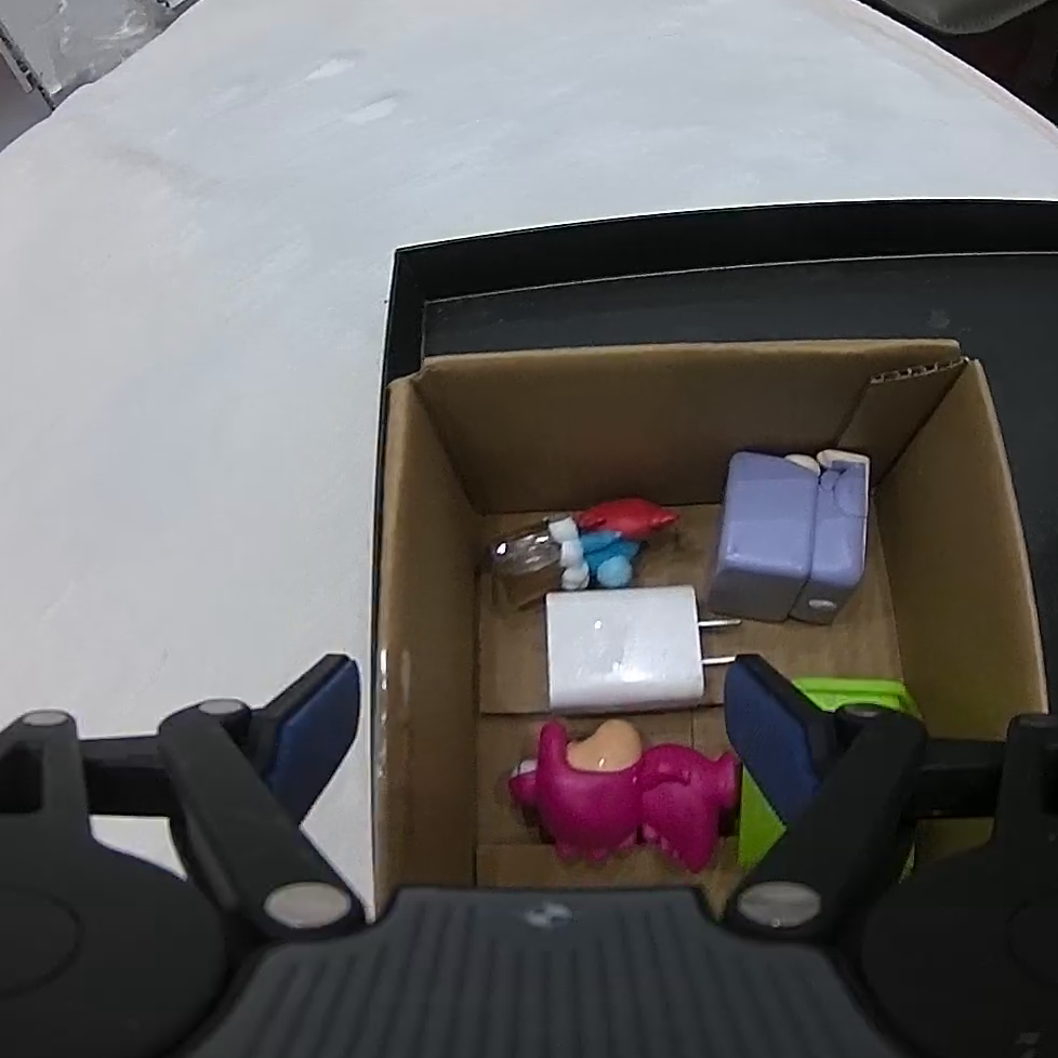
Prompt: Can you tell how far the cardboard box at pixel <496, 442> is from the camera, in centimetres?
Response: Approx. 23.9 cm

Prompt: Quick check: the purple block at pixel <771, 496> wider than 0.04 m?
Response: No

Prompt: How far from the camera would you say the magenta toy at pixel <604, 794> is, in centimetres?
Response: Approx. 21.4 cm

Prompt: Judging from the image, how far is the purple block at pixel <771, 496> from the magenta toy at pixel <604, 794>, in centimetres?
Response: Approx. 9.8 cm

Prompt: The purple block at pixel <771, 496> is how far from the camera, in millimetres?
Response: Approx. 229 mm

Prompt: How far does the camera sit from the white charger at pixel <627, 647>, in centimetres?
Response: Approx. 23.3 cm

